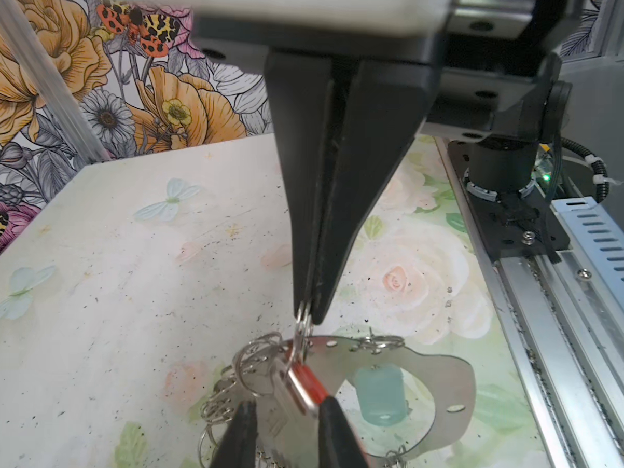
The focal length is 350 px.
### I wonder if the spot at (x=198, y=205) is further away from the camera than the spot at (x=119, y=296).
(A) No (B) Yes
B

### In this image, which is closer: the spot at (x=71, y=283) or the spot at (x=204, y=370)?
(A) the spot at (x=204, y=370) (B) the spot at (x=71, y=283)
A

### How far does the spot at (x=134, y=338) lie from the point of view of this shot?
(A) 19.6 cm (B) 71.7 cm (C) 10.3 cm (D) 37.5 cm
D

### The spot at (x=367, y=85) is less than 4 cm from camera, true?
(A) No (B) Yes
A

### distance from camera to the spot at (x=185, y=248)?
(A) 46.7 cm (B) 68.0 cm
A

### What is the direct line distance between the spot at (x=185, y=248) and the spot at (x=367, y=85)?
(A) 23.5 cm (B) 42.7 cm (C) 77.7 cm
B

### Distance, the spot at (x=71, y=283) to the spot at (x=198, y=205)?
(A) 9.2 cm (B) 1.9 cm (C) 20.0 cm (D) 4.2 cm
C

